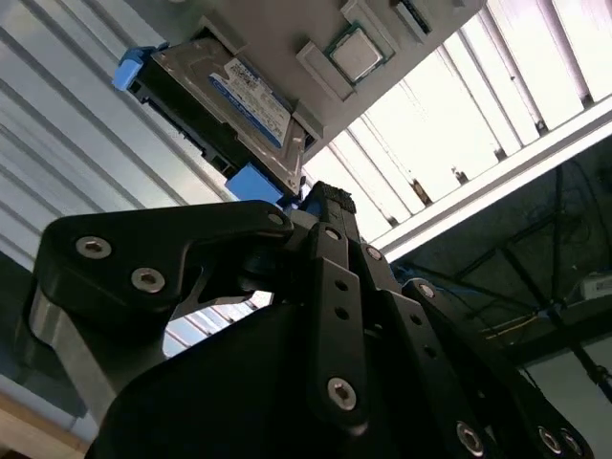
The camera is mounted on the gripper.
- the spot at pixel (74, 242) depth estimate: 74mm.
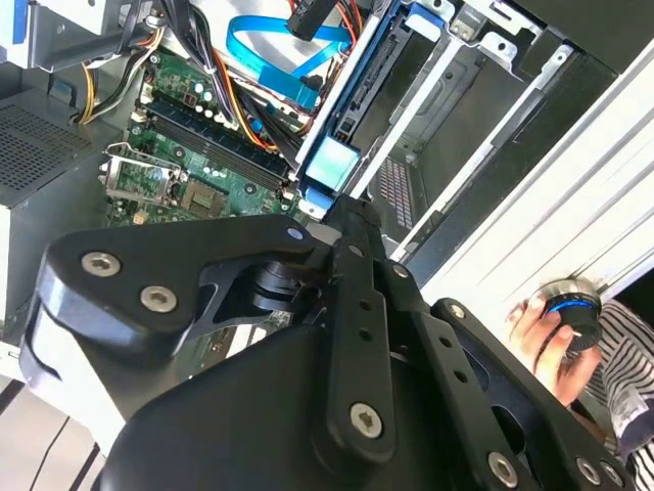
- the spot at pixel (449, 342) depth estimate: 98mm.
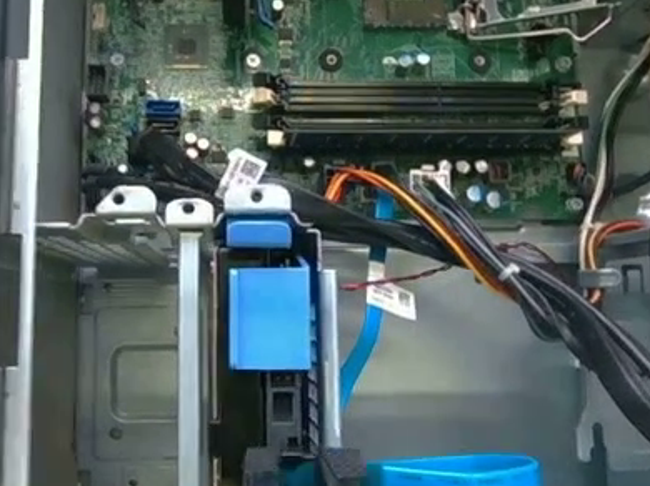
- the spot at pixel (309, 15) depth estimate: 328mm.
